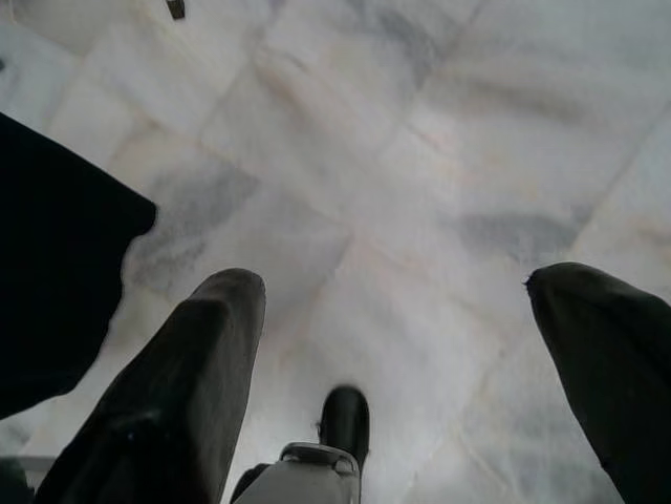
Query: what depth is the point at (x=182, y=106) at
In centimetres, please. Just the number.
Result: 72.8
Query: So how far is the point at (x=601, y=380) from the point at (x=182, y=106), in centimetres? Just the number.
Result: 77.1
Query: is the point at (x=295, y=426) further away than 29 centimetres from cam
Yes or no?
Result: Yes.
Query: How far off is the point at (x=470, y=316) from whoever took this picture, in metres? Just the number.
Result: 0.643
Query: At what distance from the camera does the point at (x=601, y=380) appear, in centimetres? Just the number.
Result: 7.6
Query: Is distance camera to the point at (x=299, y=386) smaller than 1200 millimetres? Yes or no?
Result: Yes.
